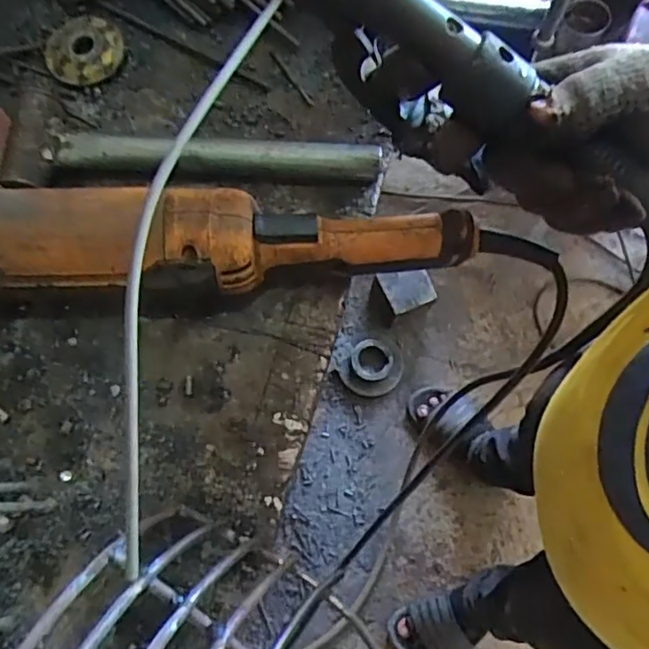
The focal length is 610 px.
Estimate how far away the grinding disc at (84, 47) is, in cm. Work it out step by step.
Endpoints: (43, 51), (125, 51)
Actual span ≈ 5.8 cm
Span in pixels = 125 − 43 = 82 px
Distance = focal length × actual span / span in pixels = 610 × 5.8 / 82 = 43.1 cm
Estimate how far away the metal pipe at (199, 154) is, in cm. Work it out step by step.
Endpoints: (56, 150), (380, 164)
Actual span ≈ 21.2 cm
Span in pixels = √((380 − 56)² + (164 − 150)²) = 324 px
Distance = focal length × actual span / span in pixels = 610 × 21.2 / 324 = 39.9 cm
